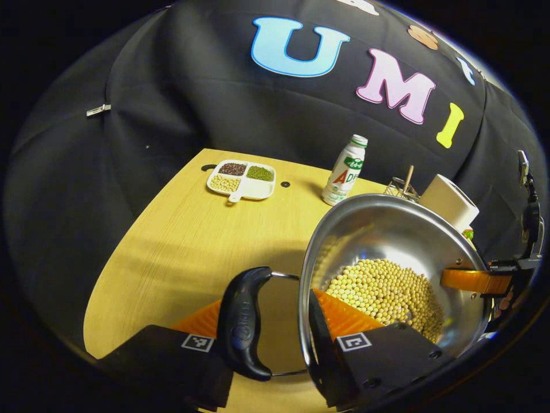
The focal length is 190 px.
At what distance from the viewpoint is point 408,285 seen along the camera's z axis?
17.2 cm

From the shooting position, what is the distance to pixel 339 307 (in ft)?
0.304

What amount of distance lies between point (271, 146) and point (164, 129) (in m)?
0.417

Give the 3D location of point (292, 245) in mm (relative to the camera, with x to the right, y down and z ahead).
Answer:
(33, 83, 332)

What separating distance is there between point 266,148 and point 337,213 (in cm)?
55.3

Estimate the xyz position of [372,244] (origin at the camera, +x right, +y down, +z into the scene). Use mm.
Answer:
(127, 55, 209)

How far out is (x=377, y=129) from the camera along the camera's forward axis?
59.0 centimetres

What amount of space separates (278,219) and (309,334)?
0.313 m

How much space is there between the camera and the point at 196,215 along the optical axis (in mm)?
348

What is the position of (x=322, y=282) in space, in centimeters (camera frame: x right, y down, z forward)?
(4.9, 8.8, 16.8)

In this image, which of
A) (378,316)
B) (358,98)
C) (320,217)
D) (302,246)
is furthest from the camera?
(358,98)

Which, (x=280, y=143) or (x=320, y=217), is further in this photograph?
(x=280, y=143)

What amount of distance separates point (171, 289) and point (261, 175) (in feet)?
1.223

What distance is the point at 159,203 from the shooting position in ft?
1.153

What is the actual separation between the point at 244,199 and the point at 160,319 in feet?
1.073

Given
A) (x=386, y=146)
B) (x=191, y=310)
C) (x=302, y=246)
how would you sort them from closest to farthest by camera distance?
(x=191, y=310) < (x=302, y=246) < (x=386, y=146)

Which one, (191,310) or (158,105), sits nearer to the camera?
(191,310)

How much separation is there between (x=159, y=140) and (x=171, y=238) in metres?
0.506

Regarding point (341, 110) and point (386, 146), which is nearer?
point (341, 110)

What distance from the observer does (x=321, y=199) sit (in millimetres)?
471

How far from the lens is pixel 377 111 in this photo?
0.535 meters

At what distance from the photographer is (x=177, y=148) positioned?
23.41 inches

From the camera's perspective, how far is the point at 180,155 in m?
0.617
